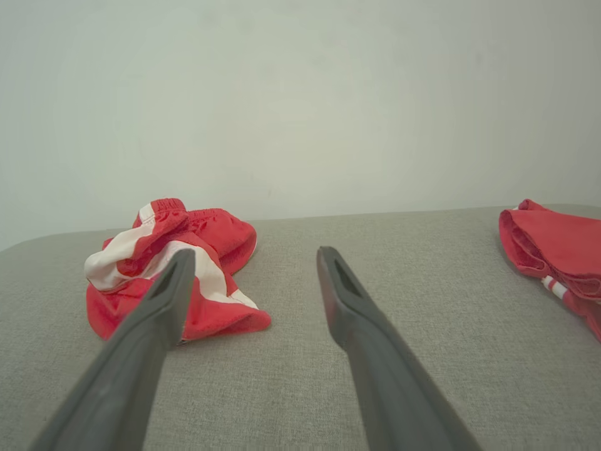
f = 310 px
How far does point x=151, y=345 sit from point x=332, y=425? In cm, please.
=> 16.2 cm
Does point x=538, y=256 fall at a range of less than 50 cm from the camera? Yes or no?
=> yes
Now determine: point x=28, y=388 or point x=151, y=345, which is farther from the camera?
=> point x=28, y=388
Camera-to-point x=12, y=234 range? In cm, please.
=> 75.8 cm
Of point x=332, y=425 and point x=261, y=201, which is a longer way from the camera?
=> point x=261, y=201
